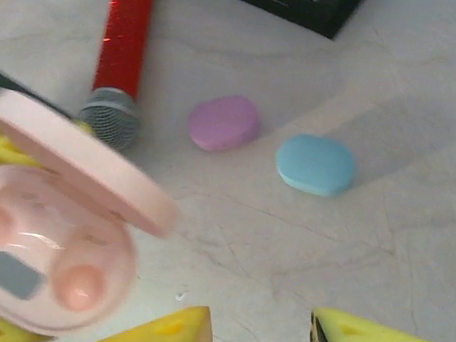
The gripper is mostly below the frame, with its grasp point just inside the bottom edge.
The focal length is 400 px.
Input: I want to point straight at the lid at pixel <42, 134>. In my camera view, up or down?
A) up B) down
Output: A
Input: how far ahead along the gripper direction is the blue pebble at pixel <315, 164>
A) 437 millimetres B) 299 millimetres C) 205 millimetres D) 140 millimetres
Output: C
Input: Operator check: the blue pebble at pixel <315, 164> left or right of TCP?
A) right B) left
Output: A
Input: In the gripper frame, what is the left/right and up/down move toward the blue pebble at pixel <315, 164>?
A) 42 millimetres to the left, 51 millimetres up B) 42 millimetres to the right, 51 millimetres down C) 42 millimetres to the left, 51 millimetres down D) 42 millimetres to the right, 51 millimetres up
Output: B
